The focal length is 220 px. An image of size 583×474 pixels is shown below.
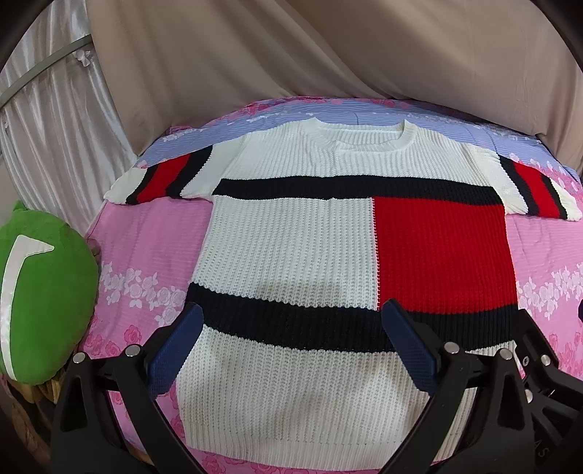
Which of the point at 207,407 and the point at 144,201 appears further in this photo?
the point at 144,201

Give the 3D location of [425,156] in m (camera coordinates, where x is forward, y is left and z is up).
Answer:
(0.331, -0.240, 0.142)

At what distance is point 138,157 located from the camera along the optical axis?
54.4cm

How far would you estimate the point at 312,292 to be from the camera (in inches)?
9.40

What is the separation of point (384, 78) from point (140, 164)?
2.261 ft

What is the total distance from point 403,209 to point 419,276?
10.0 cm

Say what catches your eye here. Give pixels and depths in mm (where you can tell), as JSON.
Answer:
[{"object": "green cushion", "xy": [40, 303]}, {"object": "pink floral bedspread", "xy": [146, 255], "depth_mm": 314}, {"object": "small knitted sweater", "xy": [292, 248], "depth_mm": 270}]

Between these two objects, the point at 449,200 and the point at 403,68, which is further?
the point at 403,68

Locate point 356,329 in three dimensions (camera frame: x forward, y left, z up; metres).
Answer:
(0.208, -0.066, -0.094)

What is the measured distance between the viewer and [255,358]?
0.203 meters

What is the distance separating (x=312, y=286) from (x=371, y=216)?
4.79 inches

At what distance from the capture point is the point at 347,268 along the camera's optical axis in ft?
0.809

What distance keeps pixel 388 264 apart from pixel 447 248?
0.292 feet

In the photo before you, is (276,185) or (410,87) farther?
(410,87)

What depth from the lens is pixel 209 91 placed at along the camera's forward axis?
518 mm

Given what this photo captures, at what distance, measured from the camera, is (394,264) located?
23.9 cm

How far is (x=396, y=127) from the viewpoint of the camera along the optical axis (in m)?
0.393

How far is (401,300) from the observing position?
216mm
